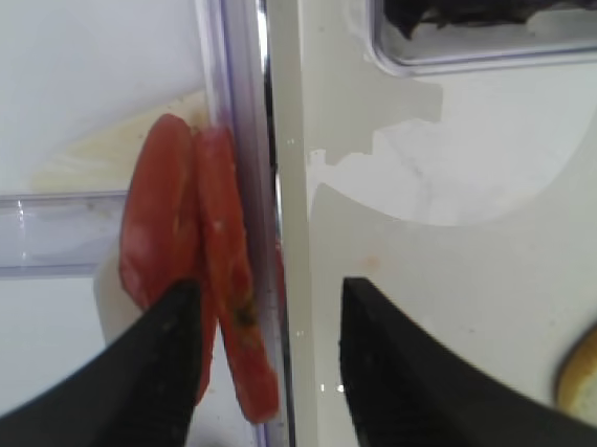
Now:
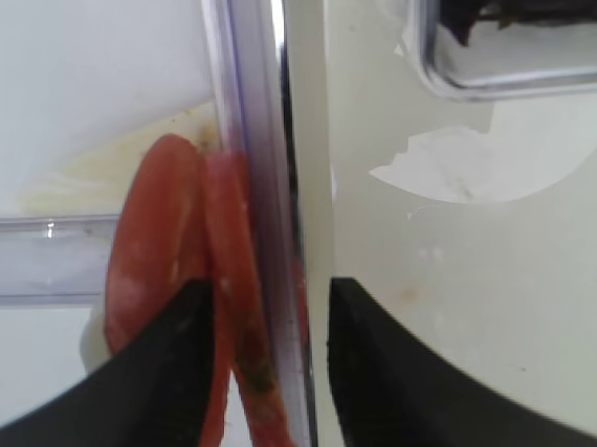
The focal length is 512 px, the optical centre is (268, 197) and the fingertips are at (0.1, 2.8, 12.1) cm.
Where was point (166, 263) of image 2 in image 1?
[169, 217]
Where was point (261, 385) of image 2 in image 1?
[244, 319]
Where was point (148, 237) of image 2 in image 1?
[153, 195]
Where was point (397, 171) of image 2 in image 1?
[363, 157]
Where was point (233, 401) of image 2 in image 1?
[217, 353]
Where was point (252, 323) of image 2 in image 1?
[239, 260]
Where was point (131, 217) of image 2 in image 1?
[139, 180]
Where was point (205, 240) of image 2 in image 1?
[198, 205]
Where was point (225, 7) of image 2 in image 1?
[218, 10]
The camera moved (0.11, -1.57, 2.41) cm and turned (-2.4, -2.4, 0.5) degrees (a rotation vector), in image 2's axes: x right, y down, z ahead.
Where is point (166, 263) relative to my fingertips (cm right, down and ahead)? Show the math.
Match in image 1: (169, 217)
Lens distortion: small
With the camera's turn undone = (169, 217) rotated by (2.4, 2.4, -0.5) degrees = (191, 196)
Disparity in y = 196 - 263 = -67 px
Pixels from centre = 196 - 197 = -1 px
Depth = (focal length · move down - pixels from centre · move ahead) / disparity = (512 · (-1.57) - (-1) · 2.41) / (-67) = (-803.84 - (-2.41)) / (-67) = -801.43 / (-67) = 12.0 cm
Right of the camera = (x - centre x) · depth / focal length = (166 - 268) · 12.0 / 512 = -2.4 cm
Down from the camera = (y - centre y) · depth / focal length = (263 - 197) · 12.0 / 512 = 1.5 cm
From the fingertips = (right, down, depth) - fingertips = (-2.4, 1.5, 12.0) - (0.1, 2.8, 12.1) = (-2.5, -1.3, -0.1) cm
Would the fingertips close on that exact spot? maybe
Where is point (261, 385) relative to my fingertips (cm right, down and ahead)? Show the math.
Match in image 1: (244, 319)
Lens distortion: small
With the camera's turn undone = (244, 319) rotated by (2.4, 2.4, -0.5) degrees = (267, 297)
Disparity in y = 297 - 385 = -88 px
Pixels from centre = 297 - 197 = 100 px
Depth = (focal length · move down - pixels from centre · move ahead) / disparity = (512 · (-1.57) - 100 · 2.41) / (-88) = (-803.84 - 241) / (-88) = -1044.84 / (-88) = 11.9 cm
Right of the camera = (x - centre x) · depth / focal length = (261 - 268) · 11.9 / 512 = -0.2 cm
Down from the camera = (y - centre y) · depth / focal length = (385 - 197) · 11.9 / 512 = 4.4 cm
From the fingertips = (right, down, depth) - fingertips = (-0.2, 4.4, 11.9) - (0.1, 2.8, 12.1) = (-0.3, 1.6, -0.2) cm
Would the fingertips close on that exact spot? maybe
